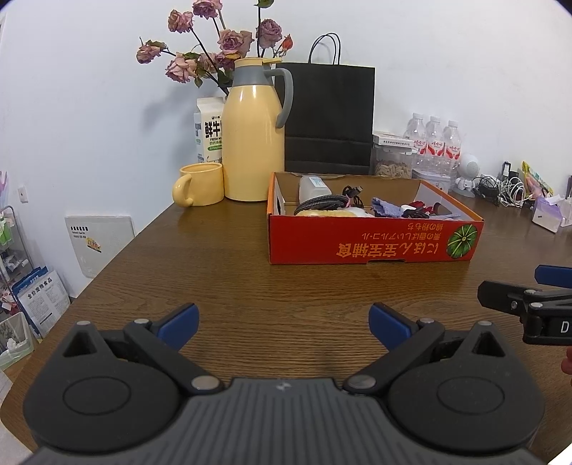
[request] camera to the spot at (288, 273) distance pls
Give it in inches. Answer in JSON.
[reply] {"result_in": 13.1}
[request] What depth would a depth sensor at the camera report for the spot at (106, 133) (inches)? Answer in JSON.
[reply] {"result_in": 29.8}
[request] What distance is there between the spot at (193, 281) and the spot at (447, 89) (inches)? Answer in JSON.
[reply] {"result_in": 34.1}
